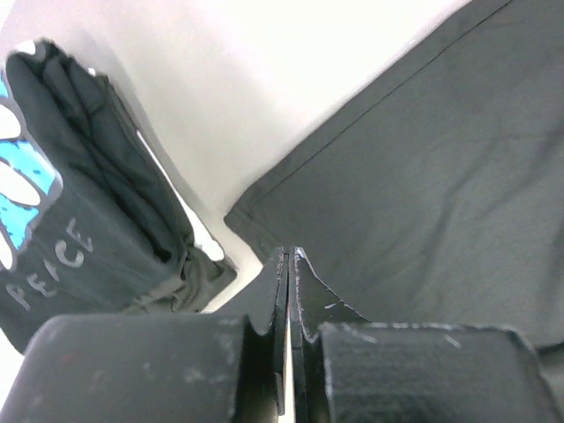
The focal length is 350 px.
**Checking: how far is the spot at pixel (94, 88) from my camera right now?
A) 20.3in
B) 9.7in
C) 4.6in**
B) 9.7in

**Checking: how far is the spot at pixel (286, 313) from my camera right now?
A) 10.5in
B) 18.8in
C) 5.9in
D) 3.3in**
D) 3.3in

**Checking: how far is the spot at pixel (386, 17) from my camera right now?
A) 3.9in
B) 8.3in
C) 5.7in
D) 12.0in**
B) 8.3in

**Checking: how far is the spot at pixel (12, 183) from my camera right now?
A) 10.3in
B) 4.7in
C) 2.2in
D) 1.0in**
A) 10.3in

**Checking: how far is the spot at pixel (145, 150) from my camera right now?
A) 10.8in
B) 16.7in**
A) 10.8in

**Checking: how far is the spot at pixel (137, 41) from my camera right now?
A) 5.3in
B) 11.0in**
B) 11.0in

